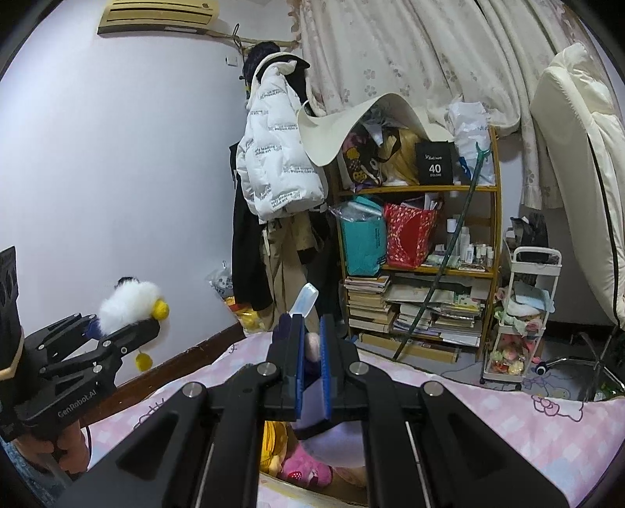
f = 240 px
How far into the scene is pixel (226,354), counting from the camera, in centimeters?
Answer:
It's roughly 67.0 centimeters from the lens.
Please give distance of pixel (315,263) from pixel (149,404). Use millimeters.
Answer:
I'd say 966 millimeters.
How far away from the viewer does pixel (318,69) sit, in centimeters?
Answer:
The depth is 101.2 centimeters.
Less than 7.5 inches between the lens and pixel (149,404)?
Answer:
No
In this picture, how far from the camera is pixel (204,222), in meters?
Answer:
Roughly 1.170 meters from the viewpoint.
